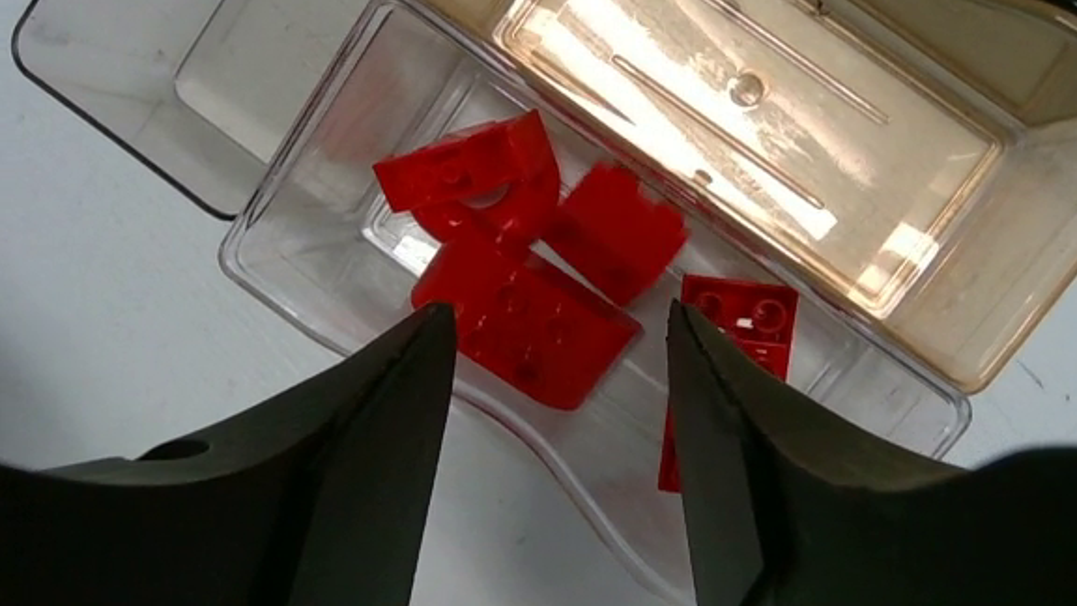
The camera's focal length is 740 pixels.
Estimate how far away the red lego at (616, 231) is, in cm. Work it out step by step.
Actual span ~ 3.1 cm
Endpoints: (571, 194), (663, 270)
Span in pixels = sqrt((663 - 571)**2 + (270 - 194)**2) = 119 px
Distance = focal length * actual span / span in pixels = 740 * 3.1 / 119 = 19.3 cm
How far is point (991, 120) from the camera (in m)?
0.215
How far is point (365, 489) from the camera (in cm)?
9.2
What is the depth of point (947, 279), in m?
0.204
